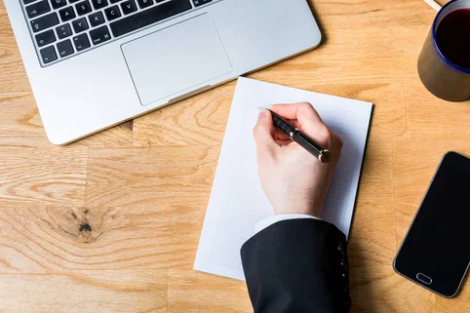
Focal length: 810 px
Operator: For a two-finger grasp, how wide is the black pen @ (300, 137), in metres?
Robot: Best guess: 0.011 metres.
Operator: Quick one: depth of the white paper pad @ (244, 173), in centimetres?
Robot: It's about 85.5 centimetres away.
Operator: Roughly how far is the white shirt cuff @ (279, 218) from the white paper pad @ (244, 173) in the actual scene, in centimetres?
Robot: I get 7.0 centimetres.
